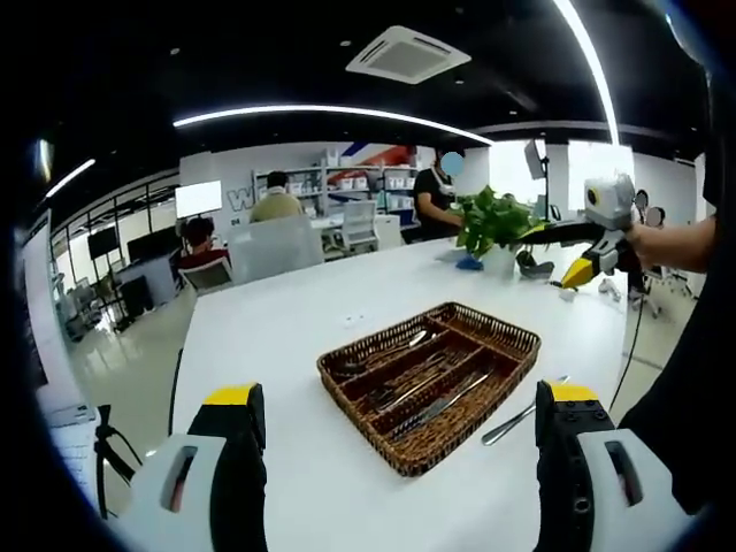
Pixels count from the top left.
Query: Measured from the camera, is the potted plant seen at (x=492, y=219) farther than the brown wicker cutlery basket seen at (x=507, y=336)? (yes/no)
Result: Yes.
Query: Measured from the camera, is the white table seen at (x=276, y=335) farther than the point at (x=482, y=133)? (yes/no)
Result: No.
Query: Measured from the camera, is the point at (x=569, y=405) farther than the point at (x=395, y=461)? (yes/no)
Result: No.
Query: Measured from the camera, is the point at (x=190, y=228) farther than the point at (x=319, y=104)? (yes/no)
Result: No.
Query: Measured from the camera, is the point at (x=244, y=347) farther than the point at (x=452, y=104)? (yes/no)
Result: No.
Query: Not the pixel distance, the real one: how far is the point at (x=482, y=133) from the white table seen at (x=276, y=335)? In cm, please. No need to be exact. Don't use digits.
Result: Six hundred fifteen centimetres.
